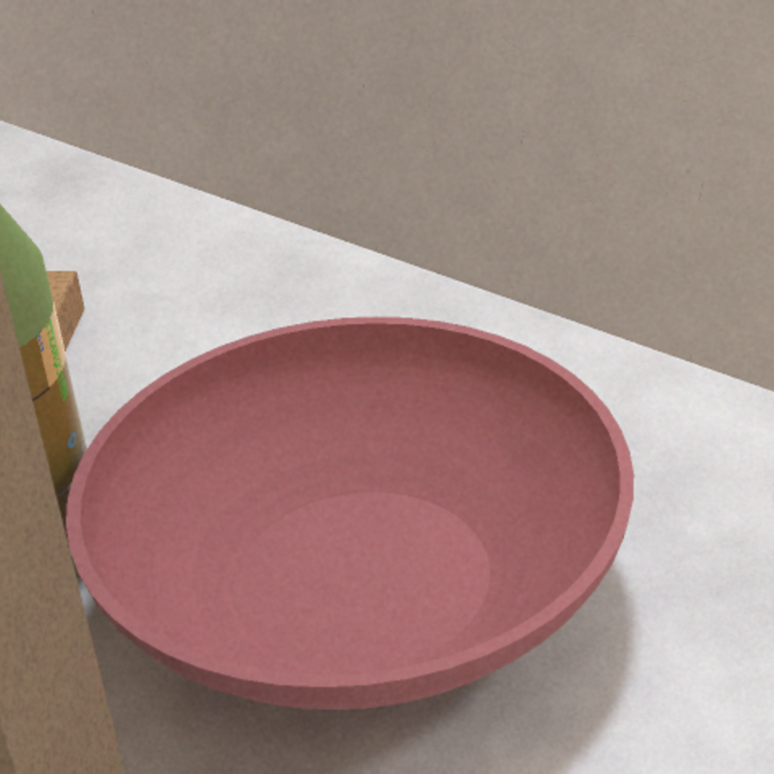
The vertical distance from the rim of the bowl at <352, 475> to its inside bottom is 1.7 in.
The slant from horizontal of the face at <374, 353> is 63°.
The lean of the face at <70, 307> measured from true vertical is 1°.
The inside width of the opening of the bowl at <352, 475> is 6.6 in.
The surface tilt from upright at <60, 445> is 0°.
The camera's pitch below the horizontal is 37°.
